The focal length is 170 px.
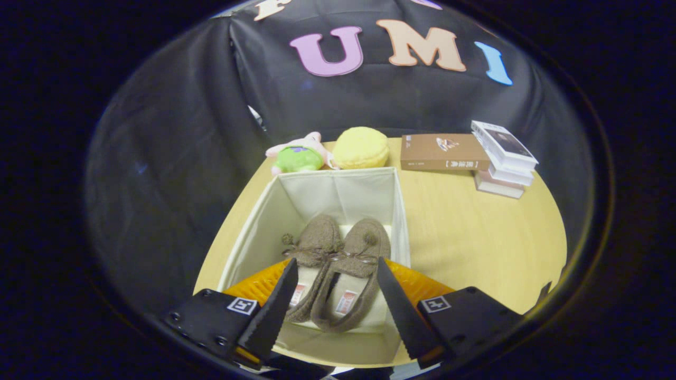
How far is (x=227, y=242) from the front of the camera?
0.430 meters

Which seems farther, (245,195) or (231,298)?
(245,195)

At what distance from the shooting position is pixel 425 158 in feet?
1.384

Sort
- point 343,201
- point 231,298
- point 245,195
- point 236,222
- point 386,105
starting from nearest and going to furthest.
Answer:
point 231,298 < point 343,201 < point 236,222 < point 245,195 < point 386,105

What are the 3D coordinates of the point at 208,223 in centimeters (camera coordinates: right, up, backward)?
(-51.4, -11.8, -51.7)

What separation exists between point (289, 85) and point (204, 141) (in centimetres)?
46.4

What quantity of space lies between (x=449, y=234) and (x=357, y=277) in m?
0.222

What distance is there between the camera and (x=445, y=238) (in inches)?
12.23

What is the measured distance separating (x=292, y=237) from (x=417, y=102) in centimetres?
73.7

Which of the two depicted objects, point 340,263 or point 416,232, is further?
point 416,232

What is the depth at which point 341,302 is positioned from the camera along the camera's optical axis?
24.2 centimetres

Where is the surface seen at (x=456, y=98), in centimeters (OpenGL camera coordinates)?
(49.0, 48.1, -50.0)

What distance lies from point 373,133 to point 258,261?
44.5cm

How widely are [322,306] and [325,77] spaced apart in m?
0.859

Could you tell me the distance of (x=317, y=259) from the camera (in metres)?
0.277

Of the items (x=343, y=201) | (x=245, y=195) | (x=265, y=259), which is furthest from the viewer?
(x=245, y=195)

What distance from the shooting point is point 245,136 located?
68.1 cm

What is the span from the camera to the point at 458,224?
32.3cm

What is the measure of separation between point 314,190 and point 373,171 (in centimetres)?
11.3

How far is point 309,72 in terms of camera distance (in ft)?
1.801

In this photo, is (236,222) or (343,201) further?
(236,222)

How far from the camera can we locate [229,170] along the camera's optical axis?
619mm

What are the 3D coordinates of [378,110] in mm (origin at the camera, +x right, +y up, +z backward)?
(158, 433, -656)
